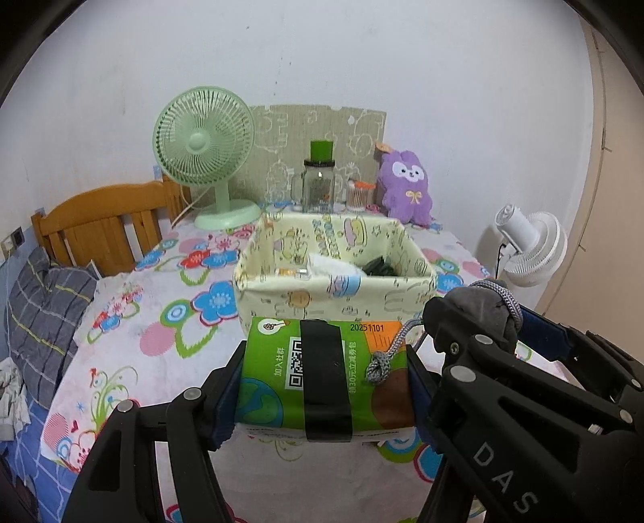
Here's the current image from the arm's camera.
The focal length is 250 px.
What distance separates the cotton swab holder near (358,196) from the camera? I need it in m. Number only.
0.610
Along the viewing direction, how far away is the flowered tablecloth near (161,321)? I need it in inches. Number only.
11.3
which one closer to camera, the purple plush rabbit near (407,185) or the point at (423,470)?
point at (423,470)
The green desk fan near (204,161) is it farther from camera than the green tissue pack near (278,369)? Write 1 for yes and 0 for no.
1
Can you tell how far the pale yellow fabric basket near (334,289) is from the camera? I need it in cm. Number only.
21.6
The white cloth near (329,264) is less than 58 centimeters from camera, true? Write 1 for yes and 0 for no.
1
